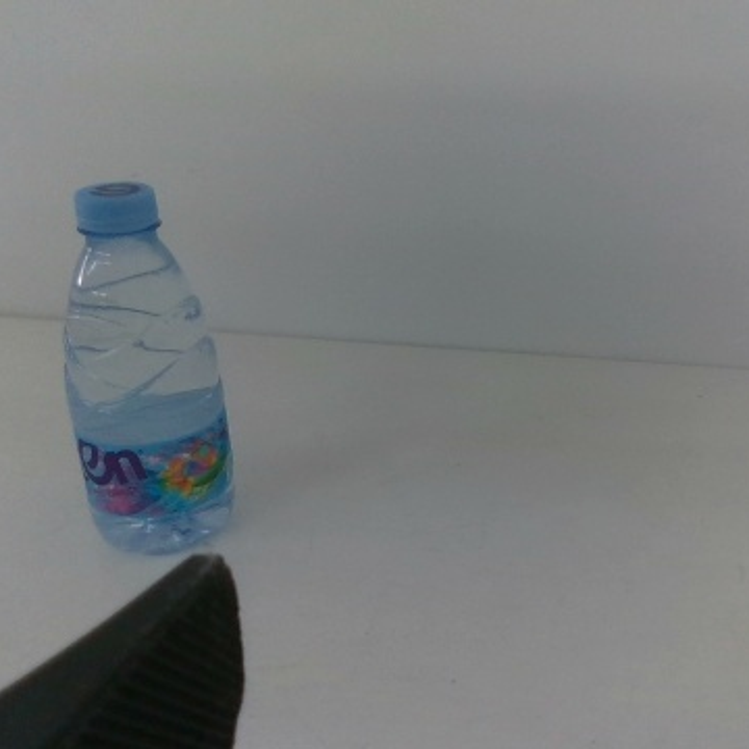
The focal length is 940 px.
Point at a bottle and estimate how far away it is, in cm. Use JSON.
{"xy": [142, 373], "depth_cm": 40.1}
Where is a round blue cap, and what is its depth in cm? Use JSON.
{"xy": [115, 204], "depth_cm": 38.2}
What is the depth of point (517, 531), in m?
0.465
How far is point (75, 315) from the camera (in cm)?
39.6
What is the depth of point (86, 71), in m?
0.616
